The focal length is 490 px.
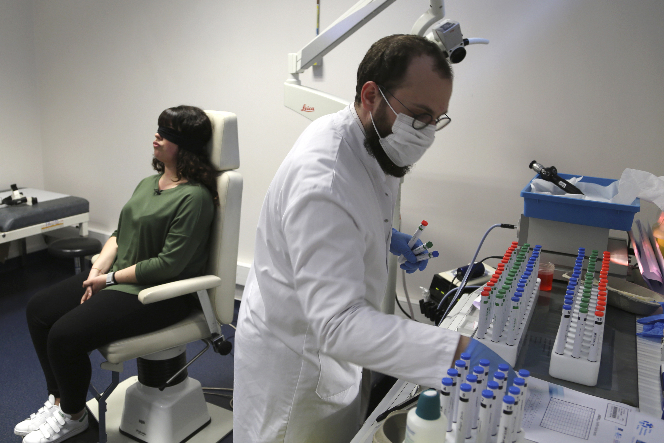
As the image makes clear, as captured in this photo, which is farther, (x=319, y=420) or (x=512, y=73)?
(x=512, y=73)

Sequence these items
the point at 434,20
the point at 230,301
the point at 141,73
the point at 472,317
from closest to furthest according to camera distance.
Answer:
the point at 472,317 → the point at 434,20 → the point at 230,301 → the point at 141,73

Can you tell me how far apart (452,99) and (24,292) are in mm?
2866

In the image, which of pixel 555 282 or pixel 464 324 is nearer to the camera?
pixel 464 324

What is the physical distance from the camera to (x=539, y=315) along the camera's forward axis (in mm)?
1256

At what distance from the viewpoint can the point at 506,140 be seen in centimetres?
226

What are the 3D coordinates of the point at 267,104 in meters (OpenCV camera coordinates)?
(-0.37, -0.67, 2.82)

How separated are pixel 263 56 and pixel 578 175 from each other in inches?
69.0

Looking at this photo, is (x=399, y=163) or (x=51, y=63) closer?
(x=399, y=163)

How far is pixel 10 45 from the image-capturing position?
3416 mm

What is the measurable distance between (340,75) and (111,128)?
68.5 inches

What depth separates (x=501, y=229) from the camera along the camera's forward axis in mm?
2363

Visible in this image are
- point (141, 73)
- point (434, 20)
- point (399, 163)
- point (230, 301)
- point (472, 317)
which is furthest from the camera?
point (141, 73)

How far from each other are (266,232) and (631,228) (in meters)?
1.38

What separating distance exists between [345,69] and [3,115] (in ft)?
8.26

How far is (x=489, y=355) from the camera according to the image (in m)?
0.80

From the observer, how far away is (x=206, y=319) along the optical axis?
6.04 ft

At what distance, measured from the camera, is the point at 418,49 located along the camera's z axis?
95cm

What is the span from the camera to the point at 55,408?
179cm

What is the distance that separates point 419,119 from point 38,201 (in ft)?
10.1

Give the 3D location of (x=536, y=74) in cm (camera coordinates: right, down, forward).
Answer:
(90, -64, 215)

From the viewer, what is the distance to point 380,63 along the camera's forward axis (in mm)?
972

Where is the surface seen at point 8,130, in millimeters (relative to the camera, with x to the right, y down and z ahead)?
(-2284, -643, 3490)
